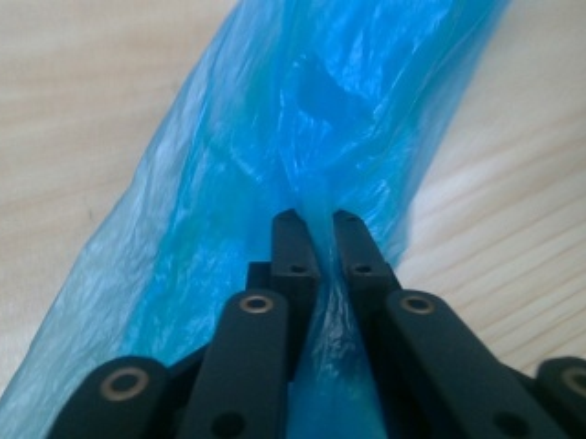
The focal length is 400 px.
(1) closer to camera: the point at column 561, row 21 or the point at column 519, row 266? Reply in plain English.
Solution: The point at column 519, row 266, by the look of it.
(2) please estimate depth for the point at column 361, row 64
Give it in m. A rough figure will do. Tell me briefly.
Solution: 0.15 m.
(3) camera to the point at column 152, row 46 distance pls
Give it in m. A rough figure will do. Tell me briefly.
Solution: 0.18 m, roughly.
(4) How far apart are the point at column 561, row 21 and the point at column 160, row 125 in real space, point to point, in m? A rough figure will do. Tell me briefly.
Solution: Just about 0.22 m.
(5) Compute the depth of the point at column 83, row 240 in camera coordinates. Give it in m. A rough figure will do. Answer in a sentence.
Solution: It's roughly 0.14 m from the lens.
(6) What distance separates the point at column 345, row 176 from the camera, in m? A rough figure will do. Tell me briefly.
Solution: 0.14 m from the camera.
(7) How far is the point at column 160, row 125 from me, looking through this camera, in m? A rough figure will do. Tell me briefly.
Solution: Around 0.16 m.
